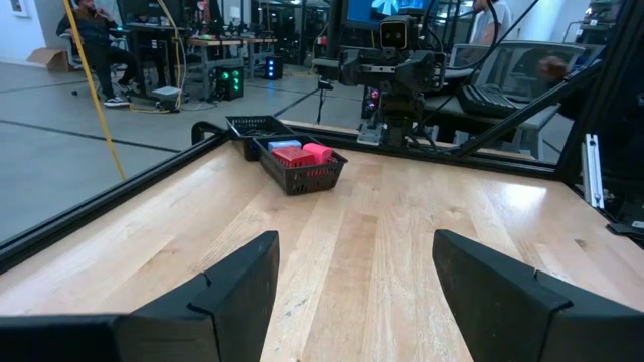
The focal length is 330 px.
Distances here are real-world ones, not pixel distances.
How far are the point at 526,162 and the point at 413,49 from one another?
0.394m

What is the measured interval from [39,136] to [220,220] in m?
3.431

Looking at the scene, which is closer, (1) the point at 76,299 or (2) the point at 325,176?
(1) the point at 76,299

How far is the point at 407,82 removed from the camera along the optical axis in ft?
1.653

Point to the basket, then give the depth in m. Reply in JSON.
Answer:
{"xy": [298, 179], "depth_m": 0.500}

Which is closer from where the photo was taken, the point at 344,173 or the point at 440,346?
the point at 440,346

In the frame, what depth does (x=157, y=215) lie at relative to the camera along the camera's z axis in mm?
427

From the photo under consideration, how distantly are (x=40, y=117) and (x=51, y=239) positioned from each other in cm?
404.7

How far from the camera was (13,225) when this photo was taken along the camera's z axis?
5.540 ft

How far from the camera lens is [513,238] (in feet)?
1.500

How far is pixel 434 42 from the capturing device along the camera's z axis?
647 mm

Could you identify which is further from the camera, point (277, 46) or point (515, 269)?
point (277, 46)

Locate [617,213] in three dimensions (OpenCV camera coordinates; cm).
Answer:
(61.3, 6.2, 67.4)

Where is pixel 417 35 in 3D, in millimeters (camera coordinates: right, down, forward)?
(155, -249, 542)

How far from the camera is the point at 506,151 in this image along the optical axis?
86.5cm

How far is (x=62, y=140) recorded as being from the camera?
2830 mm

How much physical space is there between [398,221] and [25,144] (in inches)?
134.15

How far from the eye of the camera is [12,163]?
7.678 feet
